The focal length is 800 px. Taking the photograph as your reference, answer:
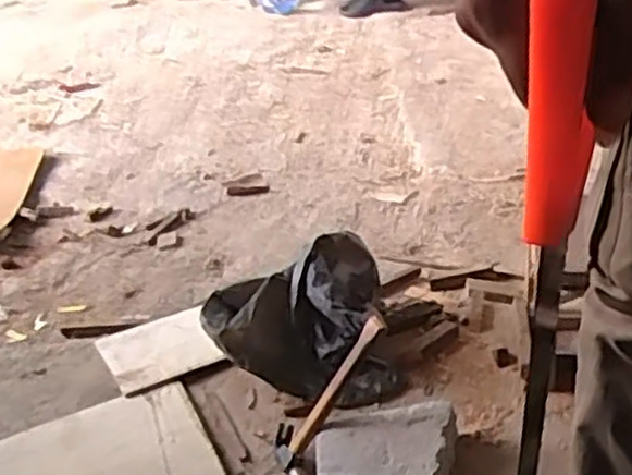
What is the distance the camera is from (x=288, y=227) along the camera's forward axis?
1.738 metres

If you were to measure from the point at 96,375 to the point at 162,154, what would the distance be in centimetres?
93.3

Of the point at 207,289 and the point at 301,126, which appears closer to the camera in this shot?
the point at 207,289

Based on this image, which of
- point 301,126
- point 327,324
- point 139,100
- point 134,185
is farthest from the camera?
point 139,100

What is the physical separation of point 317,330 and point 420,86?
1.300 m

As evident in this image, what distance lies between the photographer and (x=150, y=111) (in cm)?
241.2

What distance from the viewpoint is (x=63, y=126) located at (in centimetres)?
239.8

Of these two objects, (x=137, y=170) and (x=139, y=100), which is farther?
(x=139, y=100)

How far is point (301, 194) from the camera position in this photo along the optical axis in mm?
1863

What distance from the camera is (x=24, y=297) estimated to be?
1.619 m

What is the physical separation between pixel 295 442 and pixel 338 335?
195 mm

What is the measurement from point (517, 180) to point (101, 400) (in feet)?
3.378

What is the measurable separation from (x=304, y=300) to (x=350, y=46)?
1.665 m

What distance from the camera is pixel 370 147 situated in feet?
6.798

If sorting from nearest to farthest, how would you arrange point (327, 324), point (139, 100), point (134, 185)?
point (327, 324), point (134, 185), point (139, 100)

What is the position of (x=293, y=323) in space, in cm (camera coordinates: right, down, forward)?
(-3.2, 13.4, 124.0)

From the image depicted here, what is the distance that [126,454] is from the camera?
44.88 inches

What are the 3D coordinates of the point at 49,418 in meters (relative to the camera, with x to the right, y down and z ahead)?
(-0.399, 0.276, 1.242)

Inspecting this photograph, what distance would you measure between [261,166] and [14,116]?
89.1cm

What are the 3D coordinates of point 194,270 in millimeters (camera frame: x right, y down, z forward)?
(-239, 69, 1631)

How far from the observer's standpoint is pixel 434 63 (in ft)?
8.062

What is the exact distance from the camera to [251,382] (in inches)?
49.09

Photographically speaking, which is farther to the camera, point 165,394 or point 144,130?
point 144,130
